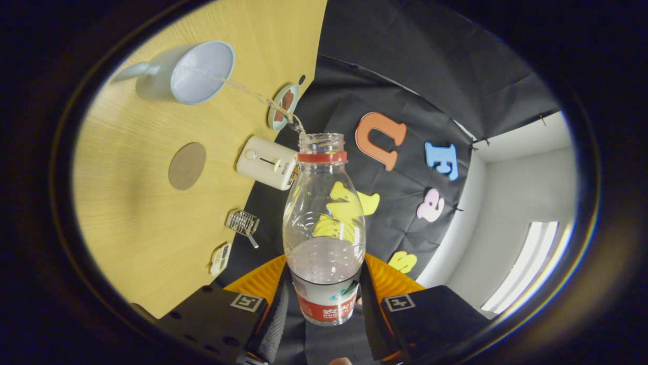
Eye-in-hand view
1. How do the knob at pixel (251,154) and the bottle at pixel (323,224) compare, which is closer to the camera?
The bottle
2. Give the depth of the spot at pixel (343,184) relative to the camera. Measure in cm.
10.4 cm
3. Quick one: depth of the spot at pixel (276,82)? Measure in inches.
16.9 in
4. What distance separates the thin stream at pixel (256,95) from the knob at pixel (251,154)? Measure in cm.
18.6 cm
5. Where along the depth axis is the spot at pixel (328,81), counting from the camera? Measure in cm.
83.5 cm
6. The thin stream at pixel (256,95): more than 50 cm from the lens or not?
No
